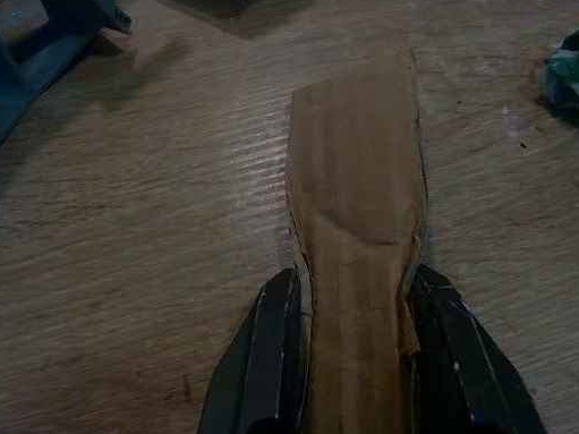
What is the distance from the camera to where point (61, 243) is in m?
0.129

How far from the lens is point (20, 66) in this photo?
0.541 feet

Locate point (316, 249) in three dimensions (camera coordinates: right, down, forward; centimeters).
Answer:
(0.7, 0.8, 11.2)

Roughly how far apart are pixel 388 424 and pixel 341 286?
0.100 feet

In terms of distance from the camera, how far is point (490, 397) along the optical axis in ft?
0.227

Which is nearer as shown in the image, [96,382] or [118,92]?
[96,382]

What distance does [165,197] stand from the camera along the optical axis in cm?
13.4

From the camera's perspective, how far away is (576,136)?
0.132m

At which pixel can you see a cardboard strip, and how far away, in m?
(357, 186), 0.117 m

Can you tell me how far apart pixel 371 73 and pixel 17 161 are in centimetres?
11.5

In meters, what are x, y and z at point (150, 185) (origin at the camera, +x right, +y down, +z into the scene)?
(-0.041, -0.009, 0.137)

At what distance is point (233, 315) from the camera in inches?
4.45

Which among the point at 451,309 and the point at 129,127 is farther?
the point at 129,127

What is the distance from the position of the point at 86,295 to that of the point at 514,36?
0.162 meters

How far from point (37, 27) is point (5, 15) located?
1.8cm

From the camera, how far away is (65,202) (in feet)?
0.449

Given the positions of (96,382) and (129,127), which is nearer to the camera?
(96,382)

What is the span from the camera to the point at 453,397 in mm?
73
